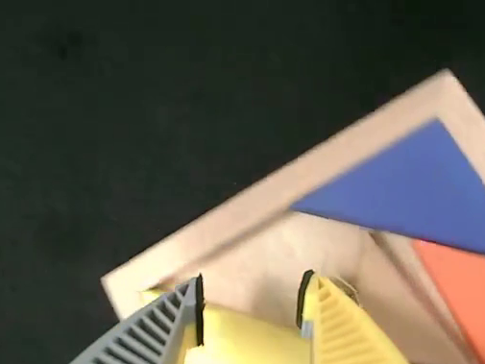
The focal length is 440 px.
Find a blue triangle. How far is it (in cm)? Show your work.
Location: (419, 189)
Edge pixels: (412, 236), (438, 121)
Size in the image = √((438 - 412)² + (236 - 121)²) = 118 px
True size ≈ 3.5 cm
Depth = focal length × true size / size in the image = 440 × 3.5 / 118 = 13.1 cm
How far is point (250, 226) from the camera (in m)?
0.141
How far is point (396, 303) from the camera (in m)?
0.137
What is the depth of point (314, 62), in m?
0.134
